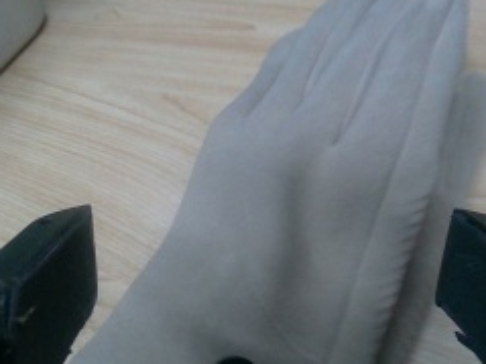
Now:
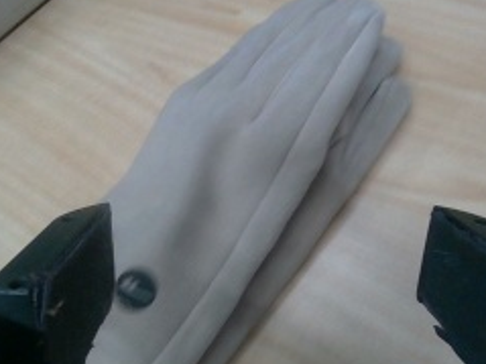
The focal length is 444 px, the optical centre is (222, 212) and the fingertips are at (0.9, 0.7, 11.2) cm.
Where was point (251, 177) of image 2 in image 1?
[350, 210]
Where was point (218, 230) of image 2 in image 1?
[319, 289]
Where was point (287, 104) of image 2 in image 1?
[380, 114]
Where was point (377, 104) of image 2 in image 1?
[462, 104]
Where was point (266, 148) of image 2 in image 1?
[363, 172]
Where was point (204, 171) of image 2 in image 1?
[286, 212]
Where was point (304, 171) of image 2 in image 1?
[415, 195]
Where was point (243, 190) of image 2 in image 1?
[339, 229]
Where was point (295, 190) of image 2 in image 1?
[409, 220]
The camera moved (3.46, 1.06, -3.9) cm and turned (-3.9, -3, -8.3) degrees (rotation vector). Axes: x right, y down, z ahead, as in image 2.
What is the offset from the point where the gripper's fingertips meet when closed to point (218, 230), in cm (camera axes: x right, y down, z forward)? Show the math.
Same point in image 1: (319, 289)
Lens distortion: small
Without the rotation = (319, 289) rotated by (3.9, 3, 8.3) degrees = (332, 274)
Parallax in x = 332 − 218 = 114 px
Pixels from centre = 332 − 222 = 110 px
Depth = (focal length × move right − pixels from centre × move ahead) ÷ parallax = (444 × 3.46 − 110 × (-3.9)) ÷ 114 = (1536.24 − (-429)) ÷ 114 = 1965.24 ÷ 114 = 17.2 cm
Right of the camera = (x − centre x) × depth ÷ focal length = (218 − 222) × 17.2 ÷ 444 = -0.2 cm
Down from the camera = (y − centre y) × depth ÷ focal length = (230 − 212) × 17.2 ÷ 444 = 0.7 cm
From the fingertips = (right, down, depth) − fingertips = (-0.2, 0.7, 17.2) − (0.9, 0.7, 11.2) = (-1.1, 0.0, 6.0) cm
Between the fingers? no
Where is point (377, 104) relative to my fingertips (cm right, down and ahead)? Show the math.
Same point in image 1: (462, 104)
Lens distortion: small
Without the rotation = (462, 104) rotated by (3.9, 3, 8.3) degrees = (513, 107)
Parallax in x = 513 − 377 = 136 px
Pixels from centre = 513 − 222 = 291 px
Depth = (focal length × move right − pixels from centre × move ahead) ÷ parallax = (444 × 3.46 − 291 × (-3.9)) ÷ 136 = (1536.24 − (-1134.9)) ÷ 136 = 2671.14 ÷ 136 = 19.6 cm
Right of the camera = (x − centre x) × depth ÷ focal length = (377 − 222) × 19.6 ÷ 444 = 6.8 cm
Down from the camera = (y − centre y) × depth ÷ focal length = (104 − 212) × 19.6 ÷ 444 = -4.8 cm
From the fingertips = (right, down, depth) − fingertips = (6.8, -4.8, 19.6) − (0.9, 0.7, 11.2) = (5.9, -5.5, 8.4) cm
Between the fingers? no
